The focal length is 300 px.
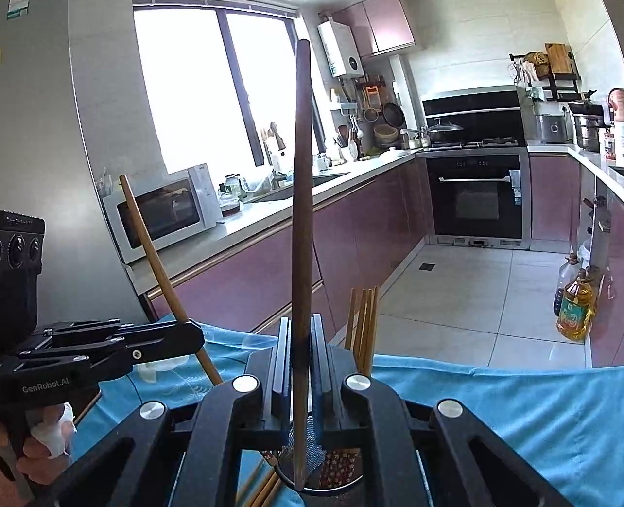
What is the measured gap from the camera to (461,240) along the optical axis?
7.129 ft

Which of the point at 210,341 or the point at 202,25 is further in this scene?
the point at 202,25

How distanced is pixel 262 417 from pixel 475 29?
114.41 inches

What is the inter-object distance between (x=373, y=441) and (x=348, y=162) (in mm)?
2366

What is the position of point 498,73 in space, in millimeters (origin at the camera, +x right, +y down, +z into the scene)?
(1583, -1489, 1791)

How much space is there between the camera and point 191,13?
1308mm

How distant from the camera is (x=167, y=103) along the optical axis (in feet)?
4.327

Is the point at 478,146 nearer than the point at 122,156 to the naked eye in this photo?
No

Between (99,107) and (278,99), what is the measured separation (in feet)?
4.357

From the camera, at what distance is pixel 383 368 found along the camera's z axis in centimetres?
37.2

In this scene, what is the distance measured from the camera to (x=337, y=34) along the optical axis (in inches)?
78.88

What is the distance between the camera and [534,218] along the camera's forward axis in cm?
170.5

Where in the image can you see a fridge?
(4, 159)

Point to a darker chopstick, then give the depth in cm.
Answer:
[302, 208], 9.0 cm

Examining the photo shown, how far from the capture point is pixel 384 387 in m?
0.075

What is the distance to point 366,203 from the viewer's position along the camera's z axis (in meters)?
1.607

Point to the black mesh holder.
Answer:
[335, 500]

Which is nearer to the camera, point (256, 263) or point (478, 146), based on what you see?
point (256, 263)

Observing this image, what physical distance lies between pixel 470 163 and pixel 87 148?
230.3 cm

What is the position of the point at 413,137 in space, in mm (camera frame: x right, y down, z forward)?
(896, -1007, 2373)
